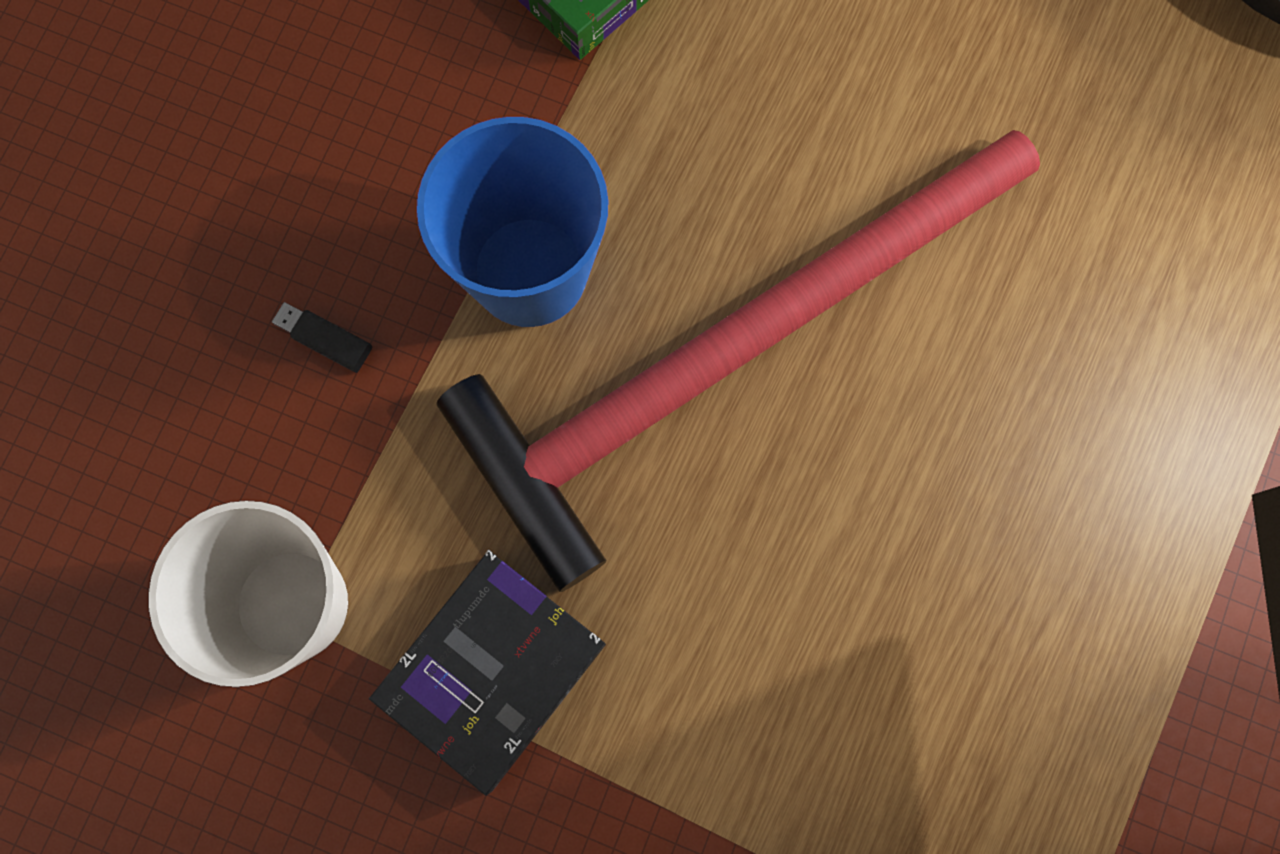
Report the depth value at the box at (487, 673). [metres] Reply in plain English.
Along the camera's viewing axis, the box at (487, 673) is 0.566 m out.
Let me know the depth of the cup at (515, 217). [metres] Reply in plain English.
The cup at (515, 217) has a depth from the camera of 0.632 m.
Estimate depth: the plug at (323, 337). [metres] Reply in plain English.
The estimated depth of the plug at (323, 337) from the camera is 0.617 m.
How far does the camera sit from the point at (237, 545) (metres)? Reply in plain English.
Measured from the camera, the point at (237, 545) is 0.568 m away.
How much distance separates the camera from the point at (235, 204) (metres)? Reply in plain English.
By my estimate, the point at (235, 204) is 0.642 m from the camera.
